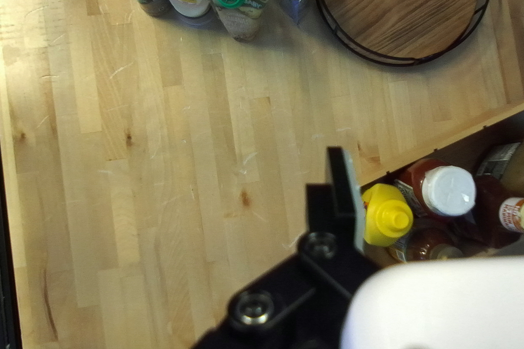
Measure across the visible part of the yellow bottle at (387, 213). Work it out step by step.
True span ≈ 6.6 cm
Endpoints: (386, 184), (389, 245)
Apparent span = sqrt((389 - 386)^2 + (245 - 184)^2) = 61 px
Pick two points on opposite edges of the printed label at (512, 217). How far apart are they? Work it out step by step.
True span ≈ 3.4 cm
Endpoints: (511, 230), (514, 197)
Apparent span = sqrt((514 - 511)^2 + (230 - 197)^2) = 33 px
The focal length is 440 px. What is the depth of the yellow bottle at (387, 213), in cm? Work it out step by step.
Depth = focal length * true span / apparent span = 440 * 6.6 / 61 = 47.6 cm
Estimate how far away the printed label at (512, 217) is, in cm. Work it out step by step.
Depth = focal length * true span / apparent span = 440 * 3.4 / 33 = 45.3 cm
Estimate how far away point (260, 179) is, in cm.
59.8
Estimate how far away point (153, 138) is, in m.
0.59
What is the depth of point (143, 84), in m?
0.59
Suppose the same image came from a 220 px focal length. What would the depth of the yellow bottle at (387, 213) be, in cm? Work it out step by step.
Depth = focal length * true span / apparent span = 220 * 6.6 / 61 = 23.8 cm
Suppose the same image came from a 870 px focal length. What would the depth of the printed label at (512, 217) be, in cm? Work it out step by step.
Depth = focal length * true span / apparent span = 870 * 3.4 / 33 = 89.6 cm
